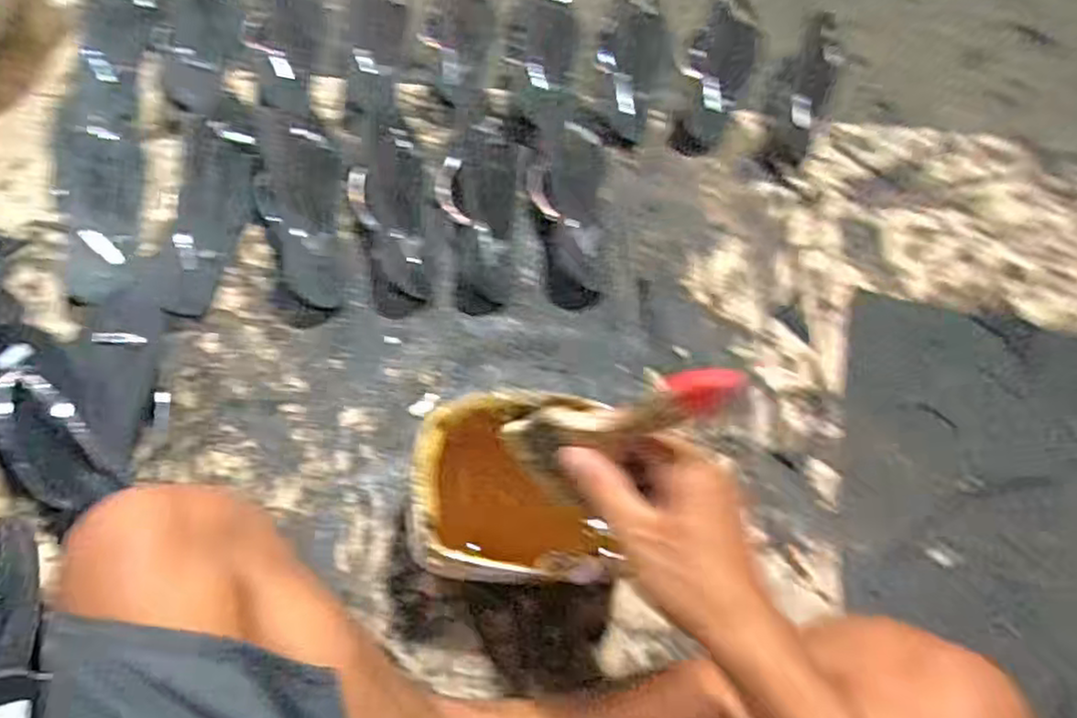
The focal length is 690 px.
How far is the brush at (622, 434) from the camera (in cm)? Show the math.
Edges: (555, 495), (742, 371)
True size across the line of sight ≈ 13.0 cm
Apparent size = sqrt((742 - 555)^2 + (495 - 371)^2) = 224 px
Distance from the camera = focal length * true size / apparent size = 690 * 13.0 / 224 = 40.0 cm
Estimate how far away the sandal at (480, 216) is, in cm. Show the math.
Edges: (478, 116), (473, 316)
True size across the line of sight ≈ 21.2 cm
Apparent size = sqrt((478 - 473)^2 + (316 - 116)^2) = 200 px
Distance from the camera = focal length * true size / apparent size = 690 * 21.2 / 200 = 73.1 cm
